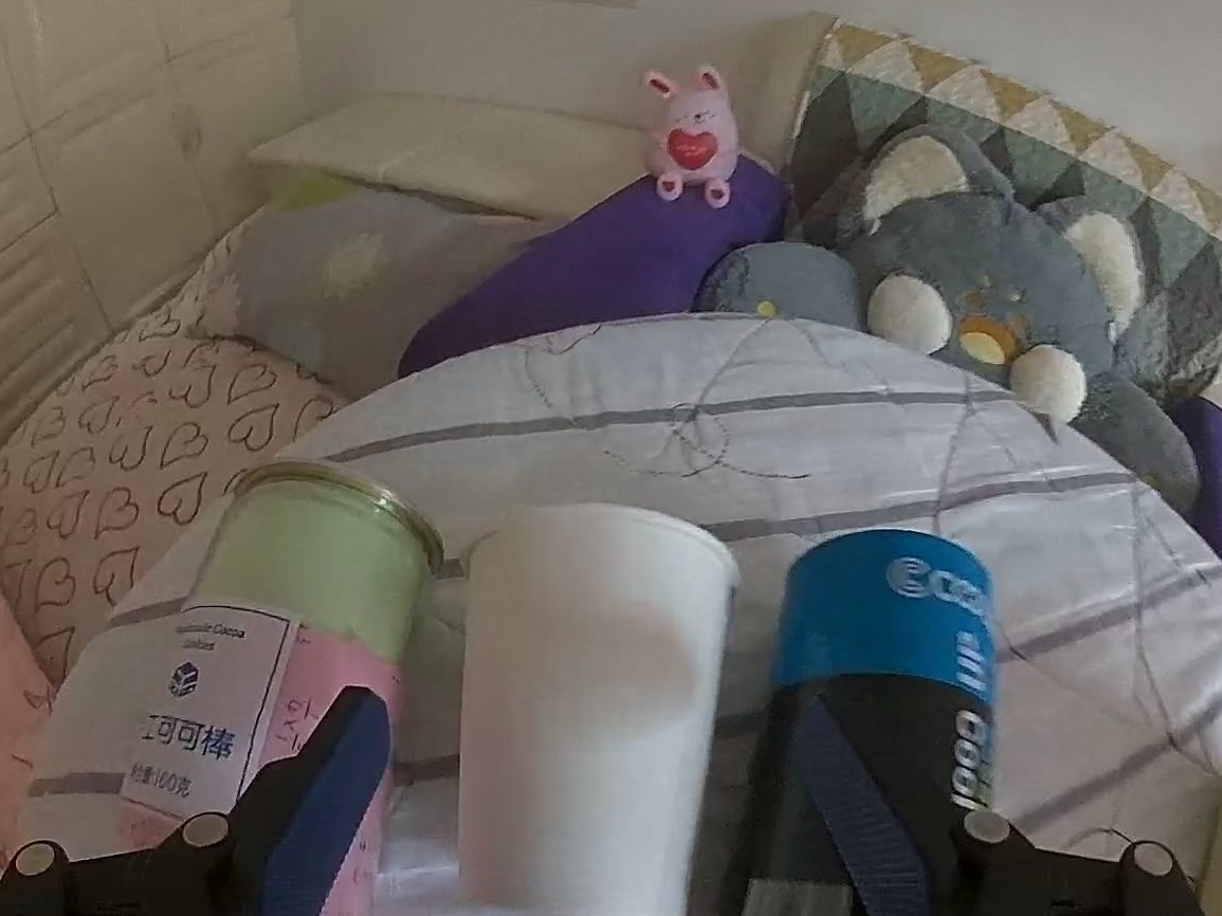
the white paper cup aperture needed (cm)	5.7
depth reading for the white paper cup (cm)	13.8
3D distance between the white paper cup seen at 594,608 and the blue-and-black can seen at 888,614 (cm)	7.0
